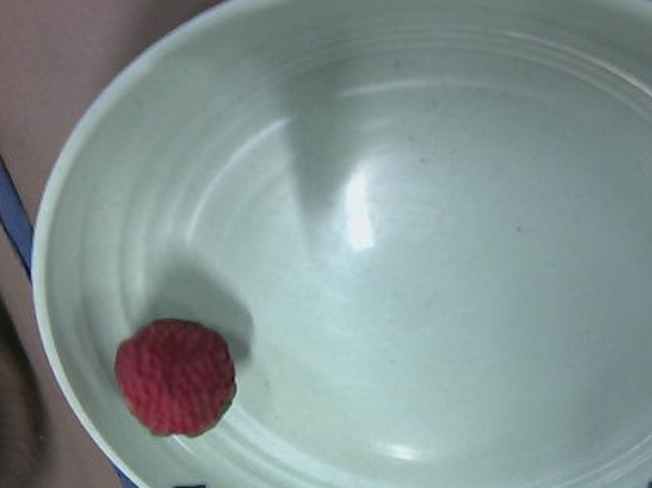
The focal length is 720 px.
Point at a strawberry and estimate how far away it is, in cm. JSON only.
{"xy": [173, 366], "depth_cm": 19.4}
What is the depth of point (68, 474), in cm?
26.5
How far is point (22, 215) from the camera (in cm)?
19.3
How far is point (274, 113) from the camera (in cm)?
15.4
